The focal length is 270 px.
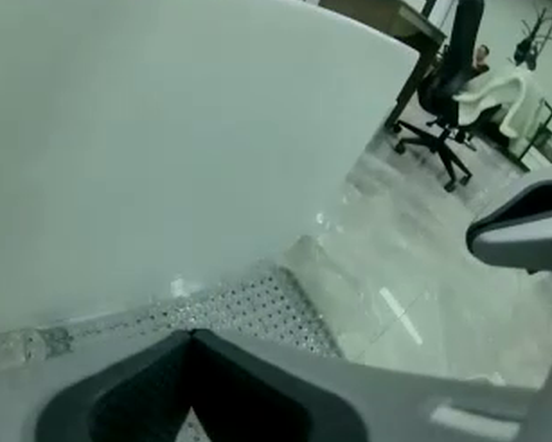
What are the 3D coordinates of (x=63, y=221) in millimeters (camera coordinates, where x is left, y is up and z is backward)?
(255, -5, -264)

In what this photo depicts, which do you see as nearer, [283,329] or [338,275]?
[283,329]

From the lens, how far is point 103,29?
148 millimetres

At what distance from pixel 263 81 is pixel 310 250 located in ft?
1.977

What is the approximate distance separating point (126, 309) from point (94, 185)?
347 millimetres

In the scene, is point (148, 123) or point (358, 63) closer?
point (148, 123)

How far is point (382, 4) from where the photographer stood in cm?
109.2

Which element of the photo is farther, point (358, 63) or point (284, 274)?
point (284, 274)

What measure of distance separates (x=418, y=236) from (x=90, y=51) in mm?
1241

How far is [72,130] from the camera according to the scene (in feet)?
0.632

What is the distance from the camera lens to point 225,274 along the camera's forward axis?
656mm

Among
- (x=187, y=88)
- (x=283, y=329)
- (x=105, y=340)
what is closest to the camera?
(x=187, y=88)

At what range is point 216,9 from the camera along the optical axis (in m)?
0.193

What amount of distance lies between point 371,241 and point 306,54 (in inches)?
31.10

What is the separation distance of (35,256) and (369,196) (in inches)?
46.24

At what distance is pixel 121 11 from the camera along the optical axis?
5.76 inches

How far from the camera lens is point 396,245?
40.64 inches

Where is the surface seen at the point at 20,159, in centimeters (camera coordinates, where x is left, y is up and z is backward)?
(23.2, 5.6, -17.3)

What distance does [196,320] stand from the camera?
1.800 feet

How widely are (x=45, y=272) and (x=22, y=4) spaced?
1.186 feet

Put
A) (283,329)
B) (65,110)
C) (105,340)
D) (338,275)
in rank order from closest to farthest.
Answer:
(65,110) < (105,340) < (283,329) < (338,275)

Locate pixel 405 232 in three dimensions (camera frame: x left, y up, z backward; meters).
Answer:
(-0.521, -0.050, -1.113)

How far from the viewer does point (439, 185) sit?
162.1 centimetres
